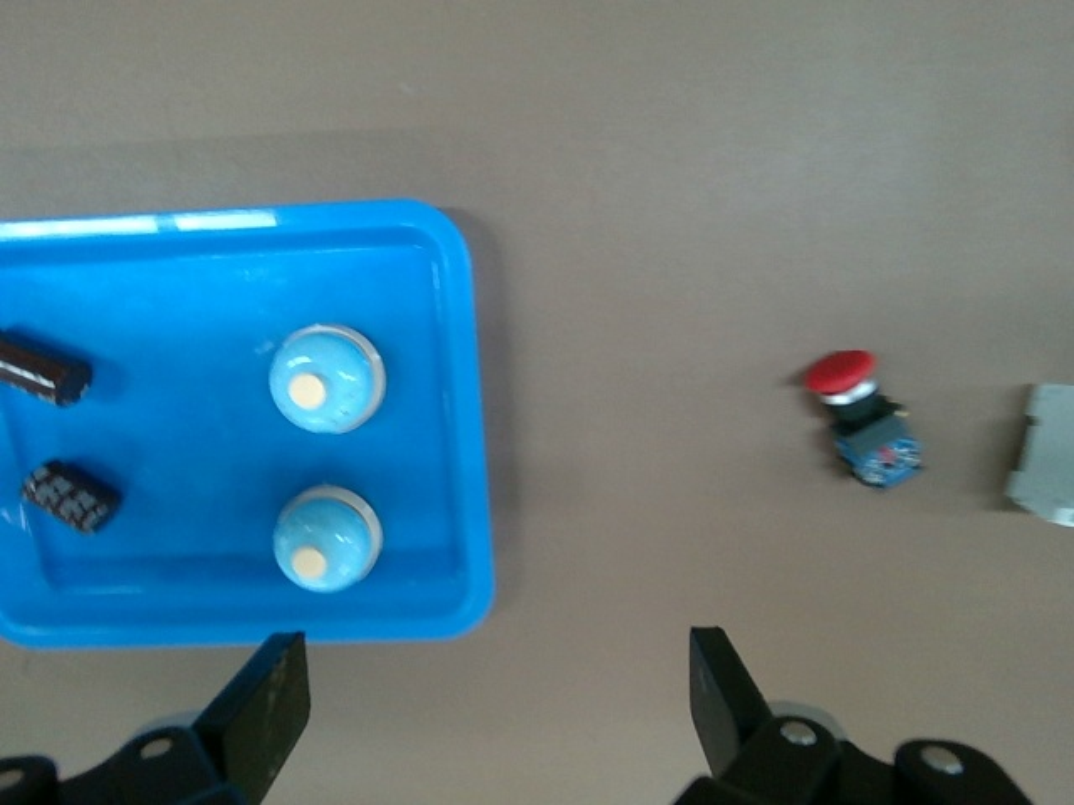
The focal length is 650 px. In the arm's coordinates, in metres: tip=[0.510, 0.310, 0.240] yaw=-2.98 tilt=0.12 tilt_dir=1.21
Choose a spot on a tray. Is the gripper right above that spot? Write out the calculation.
Tray: at (472, 420)
Going straight down, the gripper lands at: (542, 418)
Offset right in the image ≈ -0.038 m
Offset up in the image ≈ 0.006 m
Image right, in the arm's axes = (cos(yaw), sin(yaw)) = (cos(-2.98), sin(-2.98)) = (-0.987, -0.161)
Image up, in the arm's axes = (-sin(yaw), cos(yaw)) = (0.161, -0.987)
Move = offset right * image right + offset up * image up = -0.038 * (-0.987, -0.161) + 0.006 * (0.161, -0.987) = (0.038, 0.000) m
New position = tip + move = (0.510, 0.310) + (0.038, 0.000) = (0.548, 0.310) m
Distance to move = sqrt(0.038^2 + 0.000^2) = 0.038 m
Lined up (within 0.02 m)? 0.038 >= 0.02, so no
